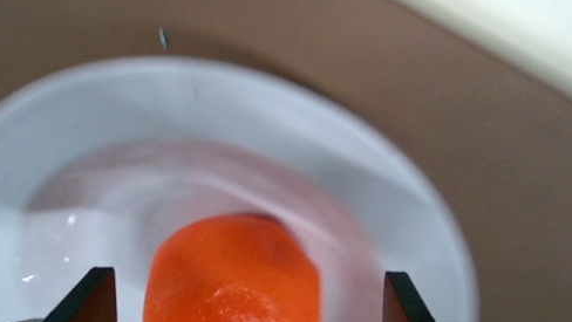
What left-right shift would put the TCP in line with the plate at (41, 143)?
[A] left 8 centimetres [B] right 8 centimetres
-> [A] left 8 centimetres
Relative to the claw's center line in the wrist camera, how far up or down is the plate at (41, 143)?
[A] down 5 centimetres [B] up 5 centimetres
-> [B] up 5 centimetres
